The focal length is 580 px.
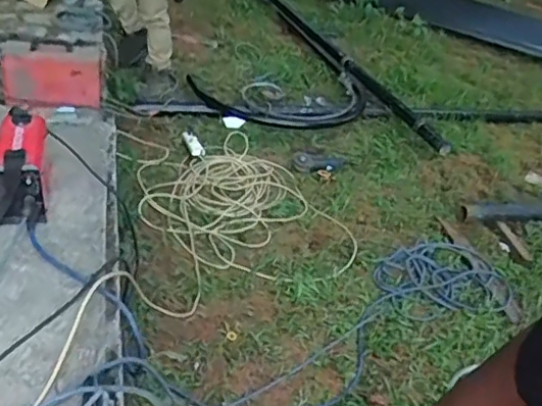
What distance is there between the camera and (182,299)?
2.023m

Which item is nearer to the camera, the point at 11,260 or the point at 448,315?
the point at 11,260

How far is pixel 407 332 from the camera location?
6.808 feet

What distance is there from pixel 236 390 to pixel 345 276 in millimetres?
714

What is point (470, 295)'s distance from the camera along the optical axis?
7.648 ft

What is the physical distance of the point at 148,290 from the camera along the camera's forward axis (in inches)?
80.09

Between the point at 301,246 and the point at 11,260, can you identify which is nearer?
the point at 11,260

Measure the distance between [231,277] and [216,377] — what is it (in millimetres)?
483

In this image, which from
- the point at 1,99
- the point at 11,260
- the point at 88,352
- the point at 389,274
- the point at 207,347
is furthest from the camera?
the point at 1,99

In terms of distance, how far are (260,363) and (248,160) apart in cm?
131.1

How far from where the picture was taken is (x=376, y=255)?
2.429 m

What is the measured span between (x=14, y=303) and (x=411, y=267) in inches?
61.67

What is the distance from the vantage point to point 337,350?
195.2cm

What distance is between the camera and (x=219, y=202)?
100.93 inches

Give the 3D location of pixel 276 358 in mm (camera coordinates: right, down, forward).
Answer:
(17, 503, 1874)

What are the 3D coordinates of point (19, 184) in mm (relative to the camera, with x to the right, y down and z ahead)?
(-625, -47, 1472)

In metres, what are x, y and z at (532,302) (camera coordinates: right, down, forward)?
(1.044, 0.398, 2.277)

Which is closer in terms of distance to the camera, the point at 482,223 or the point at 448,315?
the point at 448,315

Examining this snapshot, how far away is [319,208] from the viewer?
2.666 m

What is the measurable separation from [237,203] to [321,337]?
2.719 ft

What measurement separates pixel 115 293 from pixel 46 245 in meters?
0.245

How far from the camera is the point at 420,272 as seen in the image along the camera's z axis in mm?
2385

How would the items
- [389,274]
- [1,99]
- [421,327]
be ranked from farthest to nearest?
1. [1,99]
2. [389,274]
3. [421,327]
